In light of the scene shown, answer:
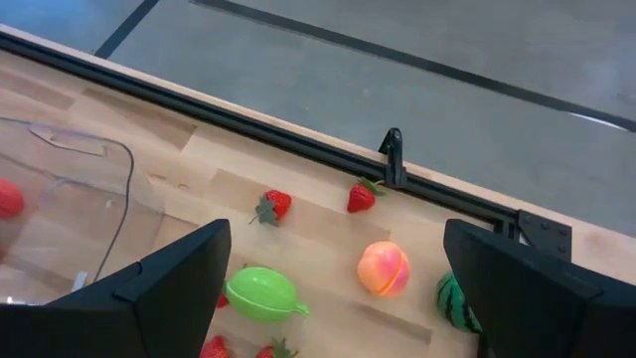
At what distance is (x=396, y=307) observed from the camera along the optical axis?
13.54 inches

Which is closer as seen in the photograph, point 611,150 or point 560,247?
point 560,247

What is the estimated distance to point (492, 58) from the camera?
1.69 metres

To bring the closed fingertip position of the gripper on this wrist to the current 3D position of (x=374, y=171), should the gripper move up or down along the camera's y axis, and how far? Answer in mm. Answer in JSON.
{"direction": "up", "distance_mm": 27}

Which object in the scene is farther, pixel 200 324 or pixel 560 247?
pixel 560 247

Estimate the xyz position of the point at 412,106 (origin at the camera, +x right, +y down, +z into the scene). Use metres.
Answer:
(0.453, -0.337, 1.523)

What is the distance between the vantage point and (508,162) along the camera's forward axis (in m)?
1.41

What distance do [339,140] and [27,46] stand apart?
46.9cm

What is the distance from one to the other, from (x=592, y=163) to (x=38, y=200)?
188.9 cm

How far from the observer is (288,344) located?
32.4cm

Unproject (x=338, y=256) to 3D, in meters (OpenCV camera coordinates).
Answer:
(0.024, 0.087, 0.364)

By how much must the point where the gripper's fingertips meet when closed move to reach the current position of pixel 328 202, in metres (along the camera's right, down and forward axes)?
(0.004, 0.010, 0.281)

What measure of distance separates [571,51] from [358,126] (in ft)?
4.32

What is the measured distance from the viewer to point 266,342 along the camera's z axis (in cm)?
32.4

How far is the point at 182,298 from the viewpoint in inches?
2.89

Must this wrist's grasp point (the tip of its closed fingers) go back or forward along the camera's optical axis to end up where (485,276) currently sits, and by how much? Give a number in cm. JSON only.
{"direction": "back", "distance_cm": 2.2}

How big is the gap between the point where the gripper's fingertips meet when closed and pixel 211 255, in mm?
45

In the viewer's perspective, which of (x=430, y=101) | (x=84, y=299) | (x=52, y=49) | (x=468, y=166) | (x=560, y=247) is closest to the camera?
(x=84, y=299)

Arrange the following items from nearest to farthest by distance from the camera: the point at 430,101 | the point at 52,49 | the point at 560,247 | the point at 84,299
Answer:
the point at 84,299, the point at 560,247, the point at 52,49, the point at 430,101

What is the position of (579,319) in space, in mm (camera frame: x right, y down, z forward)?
(50, 27, 61)

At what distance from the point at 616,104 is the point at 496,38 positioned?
2.186 feet

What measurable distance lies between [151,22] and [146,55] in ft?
0.78

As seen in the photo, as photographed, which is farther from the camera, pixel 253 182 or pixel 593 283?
pixel 253 182

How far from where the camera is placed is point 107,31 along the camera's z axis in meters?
1.67

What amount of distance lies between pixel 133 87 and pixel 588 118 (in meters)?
1.92

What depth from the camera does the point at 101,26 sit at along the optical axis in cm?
167.8

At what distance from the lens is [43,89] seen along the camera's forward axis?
440 millimetres
